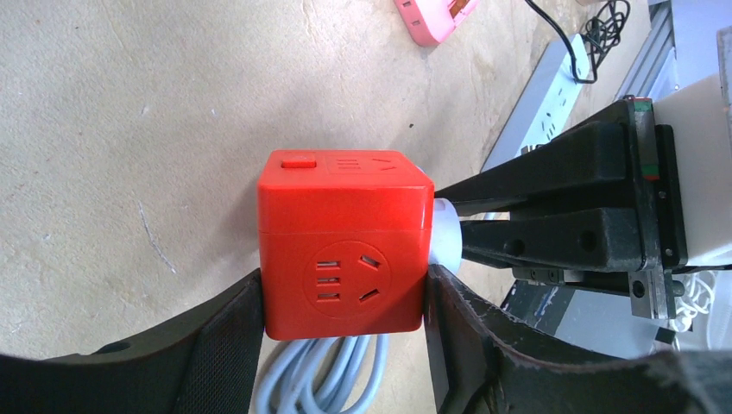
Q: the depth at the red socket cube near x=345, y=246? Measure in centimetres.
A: 12.2 centimetres
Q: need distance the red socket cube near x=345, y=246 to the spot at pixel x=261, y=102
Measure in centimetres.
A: 10.7 centimetres
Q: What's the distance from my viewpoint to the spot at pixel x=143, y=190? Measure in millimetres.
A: 161 millimetres
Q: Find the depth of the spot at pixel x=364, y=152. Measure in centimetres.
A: 15.9 centimetres
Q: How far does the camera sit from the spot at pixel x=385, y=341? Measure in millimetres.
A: 254 millimetres
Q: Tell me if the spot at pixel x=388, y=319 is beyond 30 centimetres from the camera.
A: no
